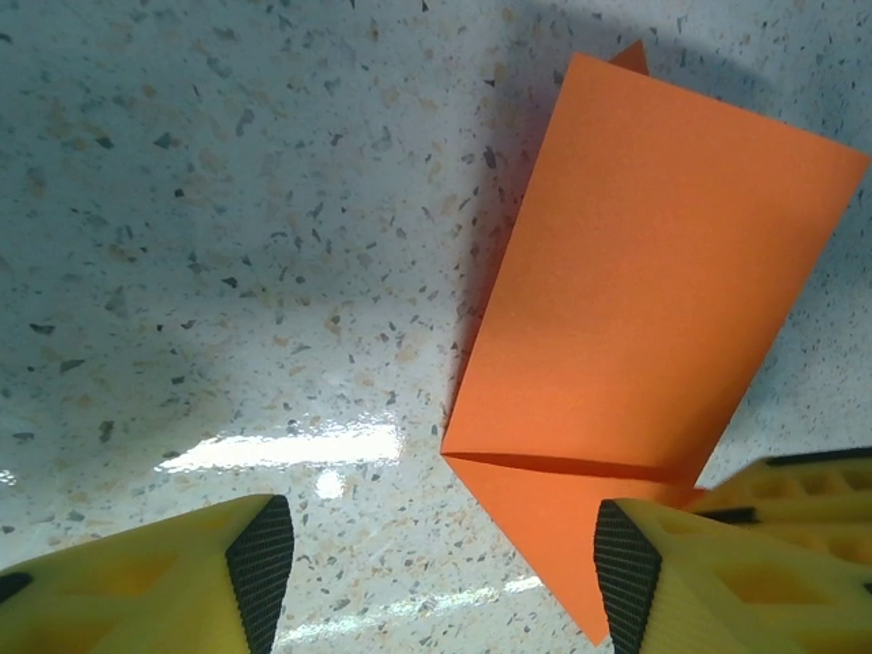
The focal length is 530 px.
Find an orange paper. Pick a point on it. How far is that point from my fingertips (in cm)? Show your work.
Where the fingertips would meet: at (443, 521), depth ≈ 9.3 cm
Orange paper: at (679, 217), depth ≈ 12.8 cm
Ahead = object depth − fingertip depth = 12.8 − 9.3 = 3.5 cm
Right of the fingertips ≈ 5.8 cm
Down from the fingertips ≈ -6.1 cm
Straight-line distance = √(ahead² + right² + down²) = √(3.5² + 5.8² + (-6.1)²) = 9.1 cm
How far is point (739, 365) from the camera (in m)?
0.152
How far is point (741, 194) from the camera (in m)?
0.128
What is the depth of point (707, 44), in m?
0.148
